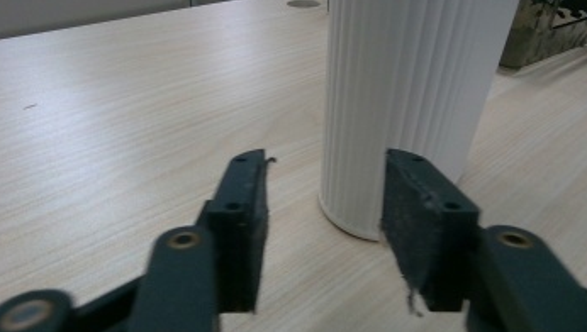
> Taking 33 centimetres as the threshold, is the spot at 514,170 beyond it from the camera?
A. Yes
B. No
B. No
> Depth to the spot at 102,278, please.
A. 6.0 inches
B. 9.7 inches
A. 6.0 inches
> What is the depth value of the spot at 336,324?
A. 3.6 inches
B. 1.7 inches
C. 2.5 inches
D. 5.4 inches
D. 5.4 inches
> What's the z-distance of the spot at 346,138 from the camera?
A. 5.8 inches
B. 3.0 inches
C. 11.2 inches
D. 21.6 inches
A. 5.8 inches
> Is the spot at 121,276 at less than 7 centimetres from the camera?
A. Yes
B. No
B. No
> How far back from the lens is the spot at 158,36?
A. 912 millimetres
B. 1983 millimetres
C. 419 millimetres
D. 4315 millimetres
C. 419 millimetres
